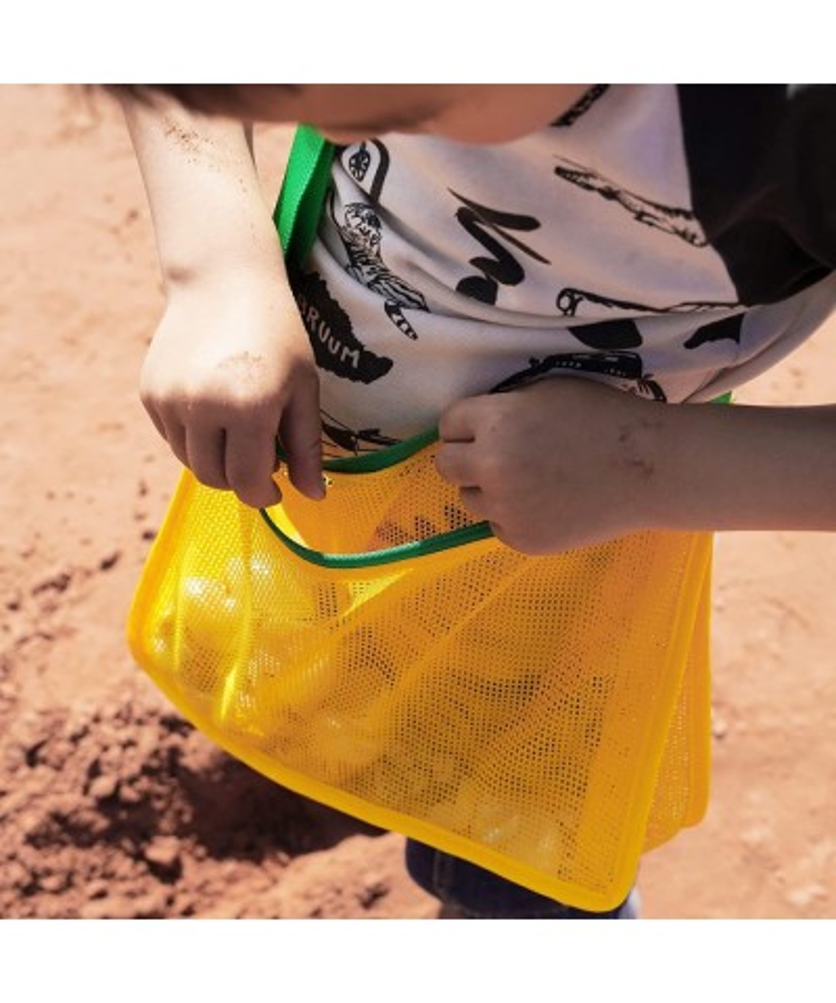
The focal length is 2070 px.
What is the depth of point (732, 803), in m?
1.22
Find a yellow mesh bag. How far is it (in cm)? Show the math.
Location: (439, 667)
Edges: (147, 567), (707, 763)
Size in pixels = √((707 - 147)² + (763 - 567)²) = 593 px
Real size ≈ 24.0 cm
Distance = focal length × real size / size in pixels = 2070 × 24.0 / 593 = 83.8 cm
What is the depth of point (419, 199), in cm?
73.8
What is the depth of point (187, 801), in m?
1.18
